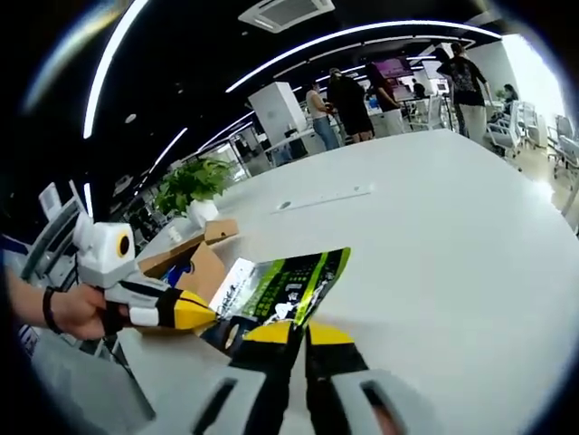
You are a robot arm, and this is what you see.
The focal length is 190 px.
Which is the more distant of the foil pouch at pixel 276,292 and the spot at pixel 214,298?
The spot at pixel 214,298

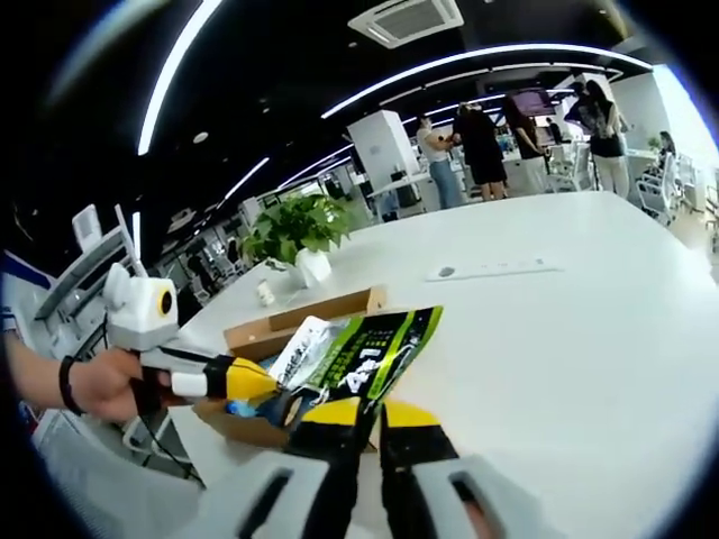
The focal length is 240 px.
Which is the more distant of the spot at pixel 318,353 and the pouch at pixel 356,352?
The spot at pixel 318,353

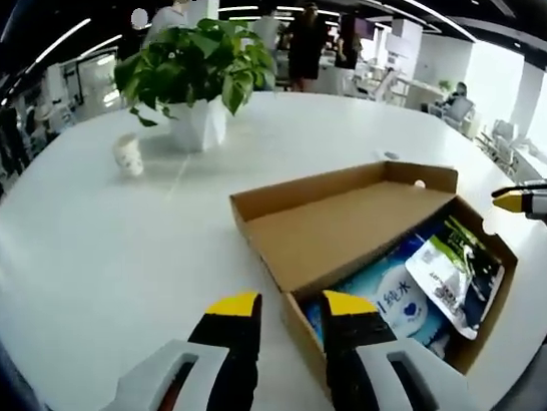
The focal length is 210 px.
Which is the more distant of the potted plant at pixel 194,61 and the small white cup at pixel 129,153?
The small white cup

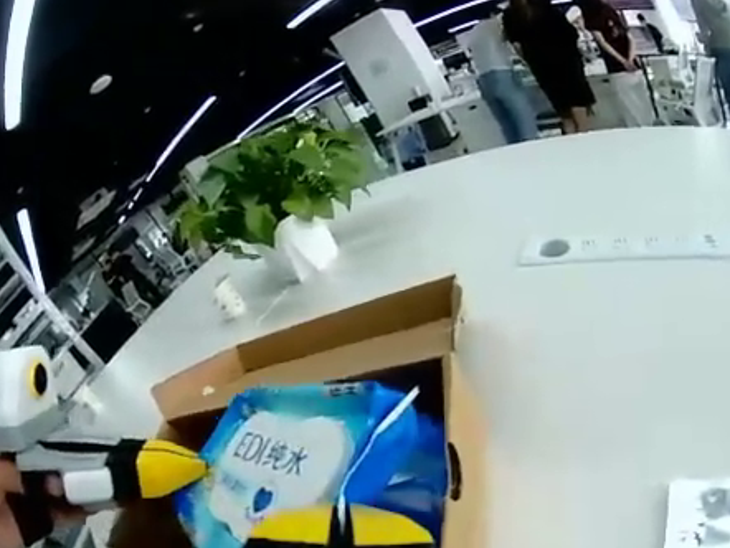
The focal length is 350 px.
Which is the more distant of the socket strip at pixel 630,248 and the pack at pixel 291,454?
The socket strip

